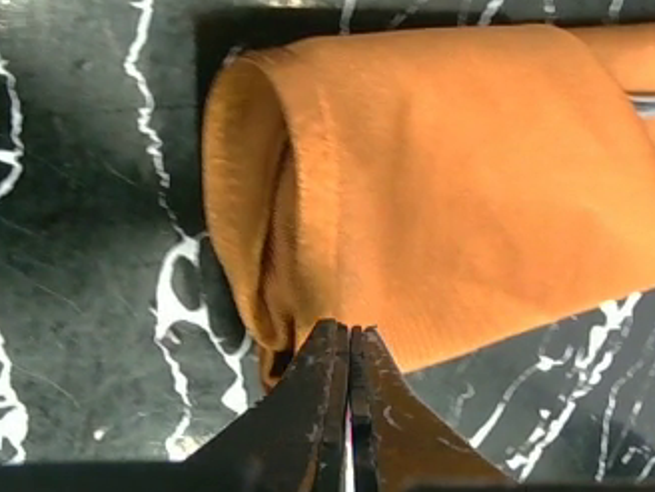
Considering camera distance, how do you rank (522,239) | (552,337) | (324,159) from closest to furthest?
(324,159)
(522,239)
(552,337)

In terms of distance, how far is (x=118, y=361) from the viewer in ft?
0.540

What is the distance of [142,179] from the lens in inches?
5.90

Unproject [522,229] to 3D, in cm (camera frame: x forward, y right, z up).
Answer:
(18.8, 4.8, 0.4)

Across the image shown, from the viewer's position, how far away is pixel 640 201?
0.210m

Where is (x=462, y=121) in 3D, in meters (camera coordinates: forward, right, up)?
(0.162, 0.028, 0.026)

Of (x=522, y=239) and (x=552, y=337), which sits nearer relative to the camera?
(x=522, y=239)

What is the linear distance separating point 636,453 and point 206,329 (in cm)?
24.6

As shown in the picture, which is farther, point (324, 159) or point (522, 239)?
point (522, 239)

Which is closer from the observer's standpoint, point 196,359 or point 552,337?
point 196,359

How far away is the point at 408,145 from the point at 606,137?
6.5 cm

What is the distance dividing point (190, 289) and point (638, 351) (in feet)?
0.666

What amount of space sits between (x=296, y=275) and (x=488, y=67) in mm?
60

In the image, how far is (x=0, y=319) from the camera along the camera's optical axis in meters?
0.146

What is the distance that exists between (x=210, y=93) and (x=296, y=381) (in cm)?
6.1

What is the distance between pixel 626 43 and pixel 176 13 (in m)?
0.120

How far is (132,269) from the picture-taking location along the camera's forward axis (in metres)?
0.157

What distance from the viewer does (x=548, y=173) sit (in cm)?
18.4

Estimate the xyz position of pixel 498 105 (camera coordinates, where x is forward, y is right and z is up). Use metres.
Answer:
(0.166, 0.037, 0.030)

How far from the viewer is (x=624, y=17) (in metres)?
0.208

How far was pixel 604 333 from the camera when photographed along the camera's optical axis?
27.7cm

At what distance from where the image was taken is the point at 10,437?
15.8 centimetres

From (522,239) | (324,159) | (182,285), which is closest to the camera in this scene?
(324,159)
